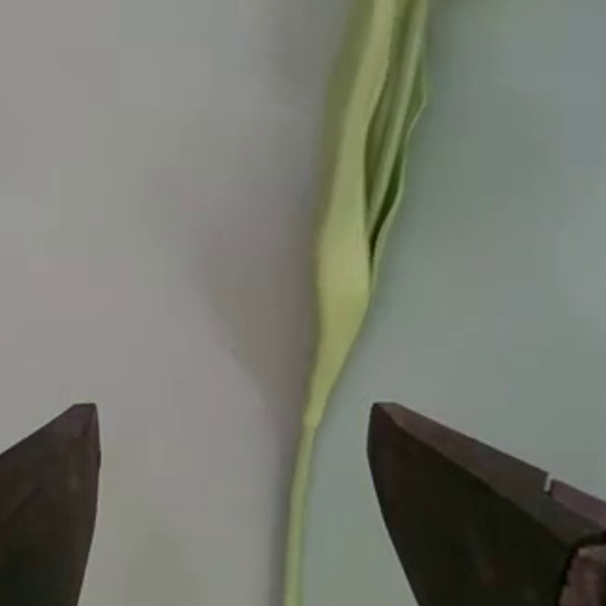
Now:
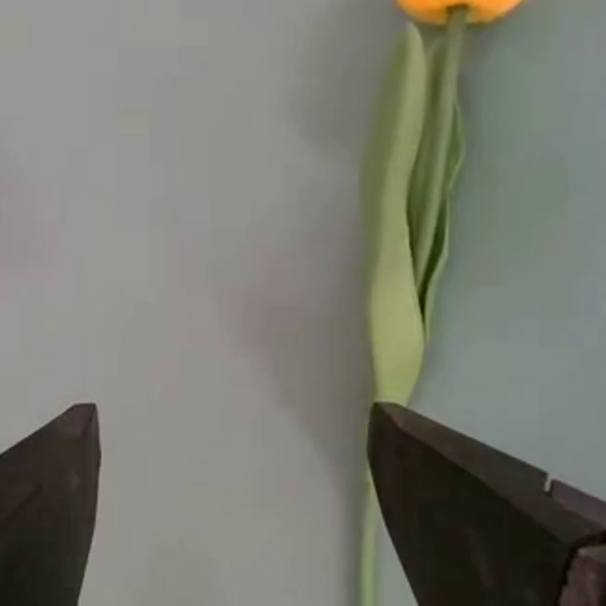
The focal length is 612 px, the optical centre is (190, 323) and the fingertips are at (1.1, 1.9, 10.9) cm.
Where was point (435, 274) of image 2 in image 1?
[387, 223]
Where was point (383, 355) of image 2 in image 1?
[329, 305]
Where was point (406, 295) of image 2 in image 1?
[356, 237]
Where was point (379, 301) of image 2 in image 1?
[329, 243]
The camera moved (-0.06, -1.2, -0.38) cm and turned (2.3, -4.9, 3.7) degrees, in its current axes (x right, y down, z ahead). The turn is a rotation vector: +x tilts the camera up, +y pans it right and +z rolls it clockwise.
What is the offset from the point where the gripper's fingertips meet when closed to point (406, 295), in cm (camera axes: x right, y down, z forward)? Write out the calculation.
Same point in image 1: (356, 237)
Lens distortion: small
Corrected for the turn = (356, 237) rotated by (-2.3, 4.9, -3.7) degrees = (407, 247)
Shift in y = 247 - 295 = -48 px
Pixels from centre = 247 - 323 = -76 px
Depth = (focal length * move down - pixels from centre * move ahead) / shift = (612 * (-1.2) - (-76) * (-0.38)) / (-48) = (-734.4 - 28.88) / (-48) = -763.28 / (-48) = 15.9 cm
Right of the camera = (x - centre x) * depth / focal length = (406 - 190) * 15.9 / 612 = 5.6 cm
Down from the camera = (y - centre y) * depth / focal length = (295 - 323) * 15.9 / 612 = -0.7 cm
Offset = (right, down, depth) - fingertips = (5.6, -0.7, 15.9) - (1.1, 1.9, 10.9) = (4.5, -2.6, 5.0) cm
If I closed now, would that point be between the fingertips? no
